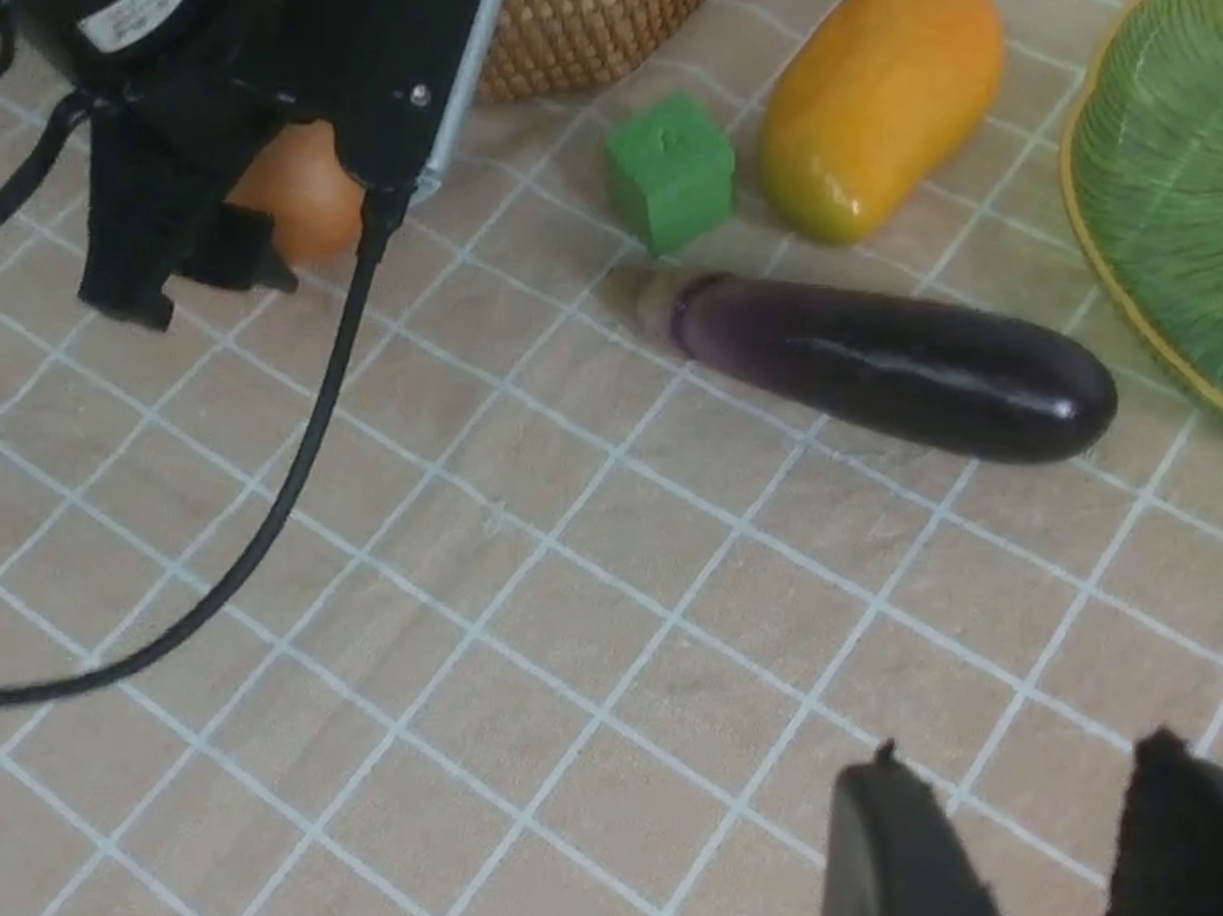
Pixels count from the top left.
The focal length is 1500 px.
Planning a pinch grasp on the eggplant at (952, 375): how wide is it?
about 4.2cm
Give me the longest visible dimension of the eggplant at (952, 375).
about 15.7cm
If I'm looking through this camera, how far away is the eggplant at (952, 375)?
about 46.3cm
